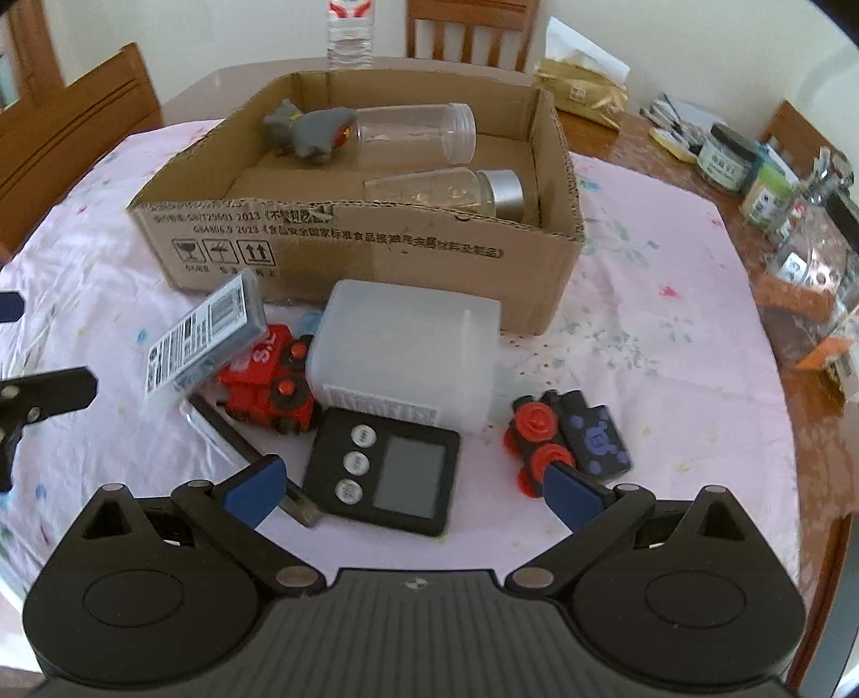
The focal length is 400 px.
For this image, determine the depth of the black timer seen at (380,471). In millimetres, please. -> The black timer seen at (380,471) has a depth from the camera of 179 millimetres.
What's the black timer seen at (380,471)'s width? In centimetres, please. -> Edge to edge, the black timer seen at (380,471) spans 6.7 centimetres.
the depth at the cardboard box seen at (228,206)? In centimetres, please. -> The depth of the cardboard box seen at (228,206) is 17.0 centimetres.
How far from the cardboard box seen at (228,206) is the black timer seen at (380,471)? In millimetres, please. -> The cardboard box seen at (228,206) lies at a distance from the black timer seen at (380,471) of about 148 millimetres.
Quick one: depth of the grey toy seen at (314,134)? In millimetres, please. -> The z-distance from the camera to the grey toy seen at (314,134) is 268 millimetres.
